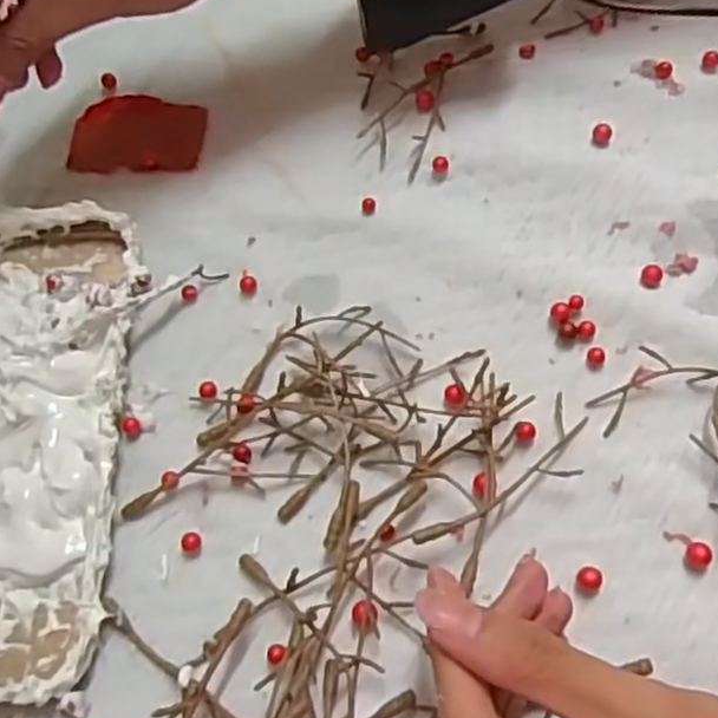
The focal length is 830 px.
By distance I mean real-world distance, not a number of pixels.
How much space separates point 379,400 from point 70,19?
0.18 m

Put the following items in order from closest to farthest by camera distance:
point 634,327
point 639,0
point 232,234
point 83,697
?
1. point 83,697
2. point 634,327
3. point 232,234
4. point 639,0

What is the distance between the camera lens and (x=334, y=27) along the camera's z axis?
399 millimetres

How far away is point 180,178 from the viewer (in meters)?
0.37

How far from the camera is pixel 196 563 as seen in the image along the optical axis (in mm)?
302

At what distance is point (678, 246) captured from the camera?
1.118 feet

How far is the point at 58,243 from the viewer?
35.9cm

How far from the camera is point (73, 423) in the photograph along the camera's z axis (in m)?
0.32

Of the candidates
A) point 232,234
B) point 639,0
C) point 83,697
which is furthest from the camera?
point 639,0

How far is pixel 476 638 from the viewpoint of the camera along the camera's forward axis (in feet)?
0.75

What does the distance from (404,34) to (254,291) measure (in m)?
0.12

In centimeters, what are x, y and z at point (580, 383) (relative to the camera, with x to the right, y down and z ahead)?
(8.5, 0.9, 32.2)

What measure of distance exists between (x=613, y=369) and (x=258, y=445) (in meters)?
0.14

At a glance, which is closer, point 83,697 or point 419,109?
point 83,697

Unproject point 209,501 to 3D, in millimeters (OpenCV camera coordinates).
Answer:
(-55, 52, 311)

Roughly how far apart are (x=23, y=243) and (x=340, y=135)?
0.15 meters

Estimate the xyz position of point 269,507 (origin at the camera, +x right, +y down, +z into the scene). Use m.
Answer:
(-0.033, 0.054, 0.309)

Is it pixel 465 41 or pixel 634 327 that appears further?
pixel 465 41

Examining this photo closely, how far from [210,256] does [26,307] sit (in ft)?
0.25

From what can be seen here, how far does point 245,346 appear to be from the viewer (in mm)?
336

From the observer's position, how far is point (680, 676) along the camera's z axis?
27.5 centimetres

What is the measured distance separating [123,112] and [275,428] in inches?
6.91
